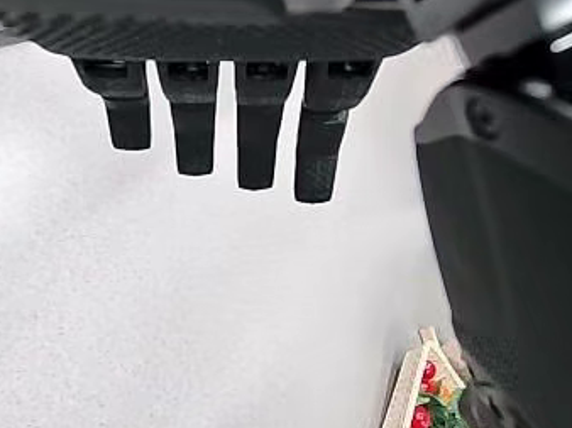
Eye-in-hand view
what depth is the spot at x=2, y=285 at Around 52.5 cm.
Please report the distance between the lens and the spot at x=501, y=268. Around 7.3 cm.
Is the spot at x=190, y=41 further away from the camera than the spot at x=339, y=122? No.
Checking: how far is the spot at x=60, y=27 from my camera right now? Around 6.6 cm.
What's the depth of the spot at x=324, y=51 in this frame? Around 7.3 cm.
